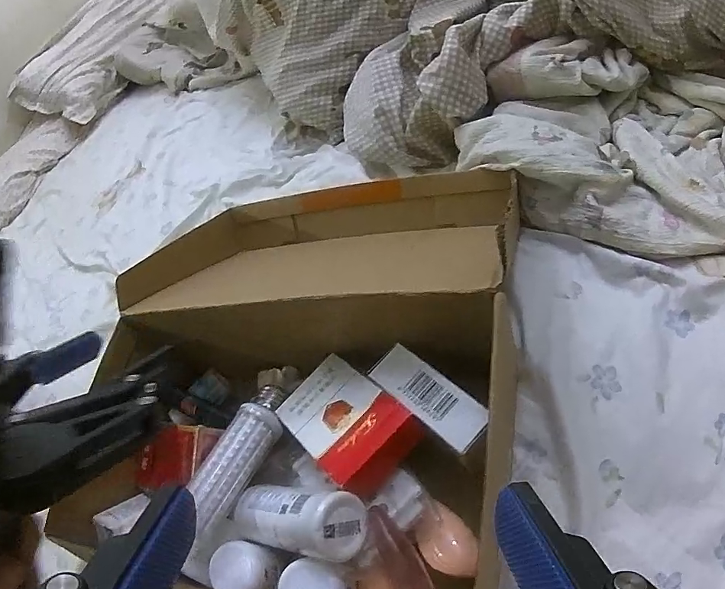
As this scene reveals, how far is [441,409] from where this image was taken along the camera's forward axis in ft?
0.82

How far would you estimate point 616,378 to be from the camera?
10.54 inches

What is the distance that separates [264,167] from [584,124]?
15.09 inches

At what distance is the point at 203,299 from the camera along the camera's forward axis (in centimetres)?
31.4

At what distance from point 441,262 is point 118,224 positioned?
583 millimetres

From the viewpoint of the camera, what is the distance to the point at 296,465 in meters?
0.29

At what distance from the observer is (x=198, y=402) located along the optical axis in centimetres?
34.3

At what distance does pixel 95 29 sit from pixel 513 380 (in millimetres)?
1594

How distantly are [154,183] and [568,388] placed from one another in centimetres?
68.6

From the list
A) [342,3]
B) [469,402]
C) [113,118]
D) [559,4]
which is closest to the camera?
[469,402]

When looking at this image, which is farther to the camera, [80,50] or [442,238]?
[80,50]

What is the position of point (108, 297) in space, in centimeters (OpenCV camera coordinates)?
(-33.1, -0.5, 55.5)

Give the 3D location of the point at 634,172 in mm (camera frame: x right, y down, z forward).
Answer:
(223, -108, 334)

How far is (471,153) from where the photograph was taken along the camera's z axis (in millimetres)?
388

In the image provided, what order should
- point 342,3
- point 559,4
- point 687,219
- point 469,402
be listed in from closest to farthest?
1. point 469,402
2. point 687,219
3. point 559,4
4. point 342,3

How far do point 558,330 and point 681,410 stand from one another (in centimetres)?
10.1

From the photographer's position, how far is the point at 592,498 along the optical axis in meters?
0.23

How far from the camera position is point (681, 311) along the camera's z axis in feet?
0.90

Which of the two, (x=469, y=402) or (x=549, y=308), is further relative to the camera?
(x=549, y=308)

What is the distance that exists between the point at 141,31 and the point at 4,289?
1395mm

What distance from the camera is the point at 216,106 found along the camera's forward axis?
860 mm

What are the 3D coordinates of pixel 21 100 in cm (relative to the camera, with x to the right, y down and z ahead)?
(-106.4, -67.2, 112.3)

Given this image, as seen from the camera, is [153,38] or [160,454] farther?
[153,38]
